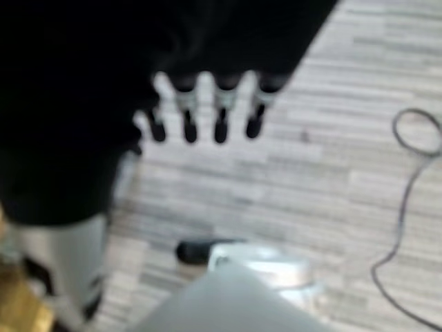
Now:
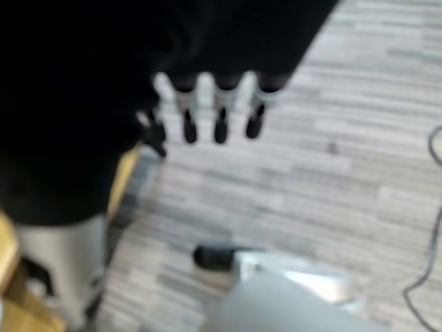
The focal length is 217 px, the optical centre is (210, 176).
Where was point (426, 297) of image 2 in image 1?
[396, 272]
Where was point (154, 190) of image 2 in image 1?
[132, 190]
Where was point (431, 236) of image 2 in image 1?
[399, 214]
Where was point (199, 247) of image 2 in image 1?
[181, 243]
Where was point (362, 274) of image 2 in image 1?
[337, 255]
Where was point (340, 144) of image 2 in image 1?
[311, 133]
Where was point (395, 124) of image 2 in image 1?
[361, 110]
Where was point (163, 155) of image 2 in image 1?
[139, 153]
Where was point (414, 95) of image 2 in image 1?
[378, 82]
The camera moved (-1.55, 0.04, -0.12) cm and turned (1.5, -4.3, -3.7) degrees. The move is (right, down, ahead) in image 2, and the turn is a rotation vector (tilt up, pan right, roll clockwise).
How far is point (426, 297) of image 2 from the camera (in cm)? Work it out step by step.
In image 1: (396, 272)
Lens distortion: small
Without the rotation = (396, 272) rotated by (-1.5, 4.3, 3.7) degrees = (422, 299)
Parallax in x = 422 - 426 = -4 px, too small to triangulate
Depth by eye ~ 45.8 cm
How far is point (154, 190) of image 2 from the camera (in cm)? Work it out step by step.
In image 1: (132, 190)
Lens distortion: small
Without the rotation = (132, 190) rotated by (-1.5, 4.3, 3.7) degrees = (149, 191)
Parallax in x = 149 - 154 = -5 px, too small to triangulate
Depth by eye ~ 66.1 cm
